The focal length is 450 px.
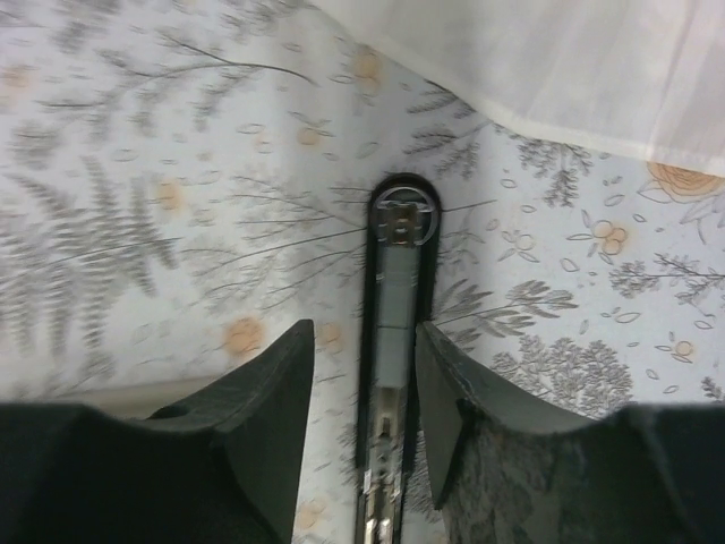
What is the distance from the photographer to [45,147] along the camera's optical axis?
22.3cm

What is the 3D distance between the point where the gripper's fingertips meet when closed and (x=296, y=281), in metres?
0.08

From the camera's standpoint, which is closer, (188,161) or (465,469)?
(465,469)

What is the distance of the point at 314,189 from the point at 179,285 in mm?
86

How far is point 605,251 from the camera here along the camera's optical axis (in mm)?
211

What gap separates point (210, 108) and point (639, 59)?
195 millimetres

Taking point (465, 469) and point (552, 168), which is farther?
point (552, 168)

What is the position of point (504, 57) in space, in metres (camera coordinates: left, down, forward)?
(-0.062, -0.098, 0.197)

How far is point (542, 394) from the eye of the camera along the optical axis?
223 millimetres

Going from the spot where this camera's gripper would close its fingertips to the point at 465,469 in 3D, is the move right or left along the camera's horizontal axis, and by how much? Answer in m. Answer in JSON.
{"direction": "right", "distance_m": 0.017}

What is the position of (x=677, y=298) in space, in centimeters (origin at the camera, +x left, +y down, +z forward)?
(-15.0, 1.0, 21.1)

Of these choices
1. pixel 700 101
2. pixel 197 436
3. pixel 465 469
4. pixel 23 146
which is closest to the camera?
pixel 197 436

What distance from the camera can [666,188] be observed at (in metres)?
0.20

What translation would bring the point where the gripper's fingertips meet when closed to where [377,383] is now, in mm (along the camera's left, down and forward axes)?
(-6, 31, 56)

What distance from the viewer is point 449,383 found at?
9.1 centimetres

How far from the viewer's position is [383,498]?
205 millimetres

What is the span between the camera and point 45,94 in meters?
0.22

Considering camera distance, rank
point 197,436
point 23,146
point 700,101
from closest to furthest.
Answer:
1. point 197,436
2. point 700,101
3. point 23,146

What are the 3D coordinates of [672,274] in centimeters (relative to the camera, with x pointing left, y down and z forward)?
(-14.6, -0.1, 21.0)

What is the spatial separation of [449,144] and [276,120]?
83mm

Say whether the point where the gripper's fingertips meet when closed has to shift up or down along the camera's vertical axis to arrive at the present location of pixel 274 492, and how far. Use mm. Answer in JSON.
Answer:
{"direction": "down", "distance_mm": 23}

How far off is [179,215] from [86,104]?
71 millimetres

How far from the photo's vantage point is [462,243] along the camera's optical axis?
0.706ft

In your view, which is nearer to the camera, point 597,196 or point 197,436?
point 197,436

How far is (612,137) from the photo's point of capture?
20.1cm

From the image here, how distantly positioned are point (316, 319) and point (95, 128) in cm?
14.6

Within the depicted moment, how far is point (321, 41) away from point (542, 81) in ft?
0.34
